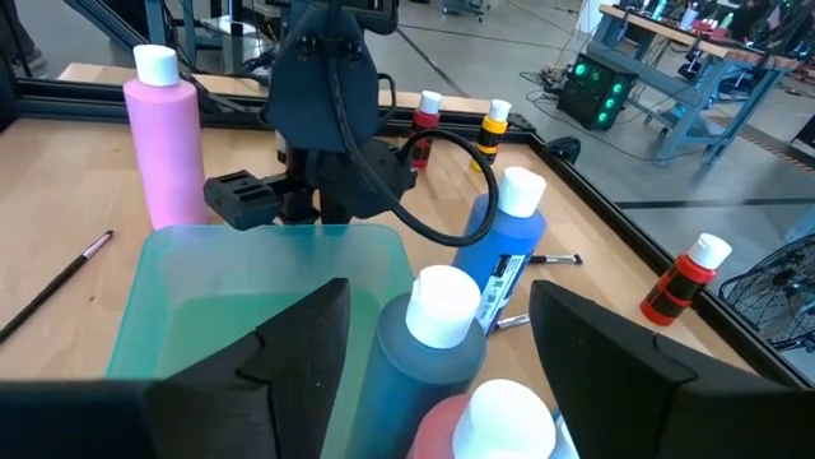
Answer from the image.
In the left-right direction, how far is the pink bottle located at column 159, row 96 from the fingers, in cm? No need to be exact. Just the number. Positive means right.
-19
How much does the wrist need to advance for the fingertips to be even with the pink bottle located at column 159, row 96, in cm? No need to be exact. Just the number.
22
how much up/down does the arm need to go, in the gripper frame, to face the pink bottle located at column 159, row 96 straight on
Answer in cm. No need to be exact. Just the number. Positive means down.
-4
